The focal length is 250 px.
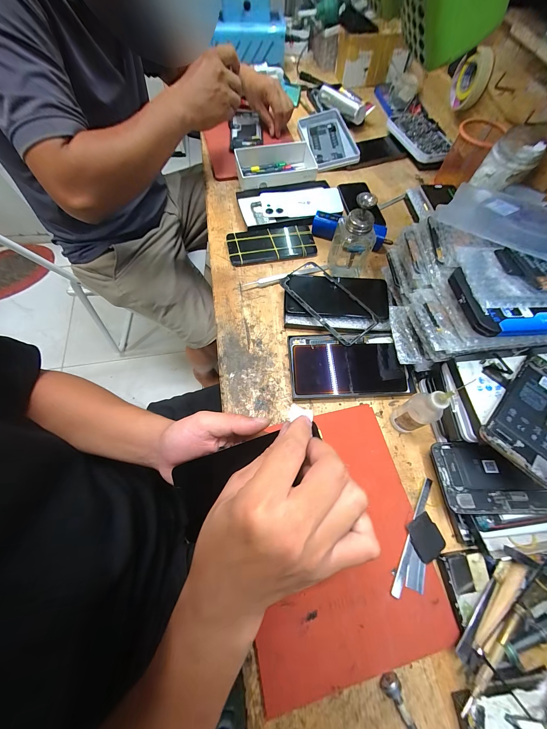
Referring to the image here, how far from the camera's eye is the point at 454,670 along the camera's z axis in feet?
0.79

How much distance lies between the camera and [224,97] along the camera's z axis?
0.42 m

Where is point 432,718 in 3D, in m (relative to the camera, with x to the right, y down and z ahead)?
(0.148, 0.329, 0.227)

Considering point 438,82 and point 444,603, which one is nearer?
point 444,603

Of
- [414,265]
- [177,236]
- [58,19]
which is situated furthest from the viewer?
[177,236]

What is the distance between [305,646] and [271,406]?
245mm

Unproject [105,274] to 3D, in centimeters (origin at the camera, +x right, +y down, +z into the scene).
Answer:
(-41.2, -22.1, 62.7)

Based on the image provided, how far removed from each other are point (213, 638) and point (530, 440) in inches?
12.87

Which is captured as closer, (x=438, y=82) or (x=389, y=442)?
(x=389, y=442)

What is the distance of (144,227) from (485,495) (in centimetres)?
81.9

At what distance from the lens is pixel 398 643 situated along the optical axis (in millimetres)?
244

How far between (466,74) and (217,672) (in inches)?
34.42

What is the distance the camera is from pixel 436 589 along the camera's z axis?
26.2cm

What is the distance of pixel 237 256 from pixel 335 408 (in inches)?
11.93

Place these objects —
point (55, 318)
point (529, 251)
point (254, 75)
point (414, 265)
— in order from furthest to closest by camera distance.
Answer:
point (55, 318) > point (254, 75) > point (414, 265) > point (529, 251)

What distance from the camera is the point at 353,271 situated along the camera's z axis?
426 mm

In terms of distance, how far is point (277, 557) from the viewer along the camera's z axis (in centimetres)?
14.5

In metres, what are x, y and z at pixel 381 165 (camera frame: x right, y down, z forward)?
(0.228, -0.421, 0.533)

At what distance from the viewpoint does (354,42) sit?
54.1cm

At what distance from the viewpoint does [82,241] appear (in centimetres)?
59.5

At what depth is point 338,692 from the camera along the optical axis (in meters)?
0.23

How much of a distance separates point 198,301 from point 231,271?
0.859 ft
